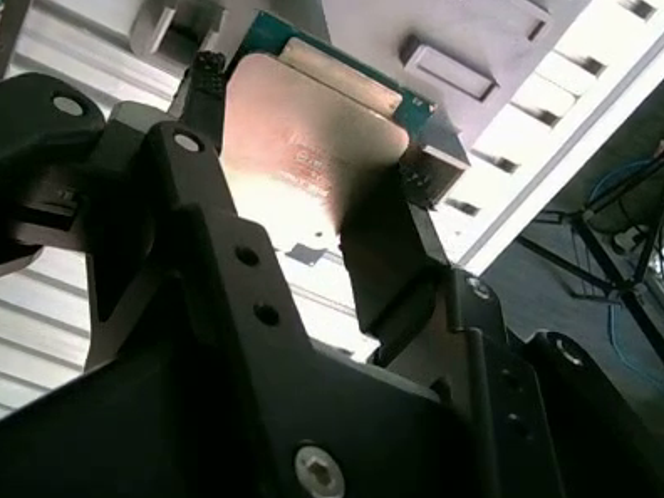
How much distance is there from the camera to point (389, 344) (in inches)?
5.14

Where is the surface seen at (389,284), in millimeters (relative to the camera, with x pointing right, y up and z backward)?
(11, -7, -138)

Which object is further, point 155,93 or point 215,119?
point 155,93

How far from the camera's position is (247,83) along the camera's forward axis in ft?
0.44

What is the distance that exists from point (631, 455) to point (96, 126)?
3.61 inches

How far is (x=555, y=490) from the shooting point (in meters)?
0.08

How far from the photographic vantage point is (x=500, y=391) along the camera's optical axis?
0.09 m

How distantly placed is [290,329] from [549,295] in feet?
5.59

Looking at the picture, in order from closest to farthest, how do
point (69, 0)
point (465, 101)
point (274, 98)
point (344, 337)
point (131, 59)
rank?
point (274, 98) < point (69, 0) < point (131, 59) < point (465, 101) < point (344, 337)

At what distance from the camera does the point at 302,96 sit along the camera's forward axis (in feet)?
0.45

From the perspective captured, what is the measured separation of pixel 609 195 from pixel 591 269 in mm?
157

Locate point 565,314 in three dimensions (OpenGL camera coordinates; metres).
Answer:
(0.570, -0.157, -1.737)

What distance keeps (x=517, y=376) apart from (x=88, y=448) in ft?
0.20

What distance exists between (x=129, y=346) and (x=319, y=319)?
43.3 cm

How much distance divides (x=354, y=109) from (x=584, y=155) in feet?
1.14

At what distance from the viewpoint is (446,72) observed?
38.5cm

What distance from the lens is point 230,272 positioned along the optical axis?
0.08m

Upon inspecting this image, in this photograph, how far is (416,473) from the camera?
80mm

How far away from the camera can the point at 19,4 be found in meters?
0.33

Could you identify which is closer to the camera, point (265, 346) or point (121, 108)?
point (265, 346)

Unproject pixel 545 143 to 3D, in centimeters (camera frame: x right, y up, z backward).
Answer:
(13.6, 6.9, -44.3)

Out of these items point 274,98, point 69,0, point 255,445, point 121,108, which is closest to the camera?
point 255,445

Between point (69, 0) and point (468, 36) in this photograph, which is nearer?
point (69, 0)
